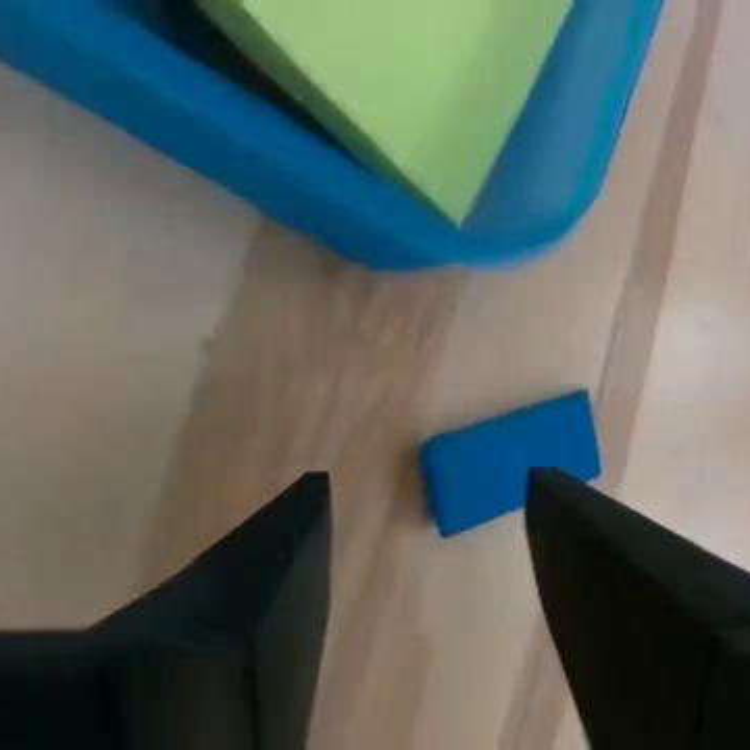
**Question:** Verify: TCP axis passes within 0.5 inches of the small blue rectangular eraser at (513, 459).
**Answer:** No.

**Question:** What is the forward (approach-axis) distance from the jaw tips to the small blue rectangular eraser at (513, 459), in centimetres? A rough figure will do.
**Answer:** 4

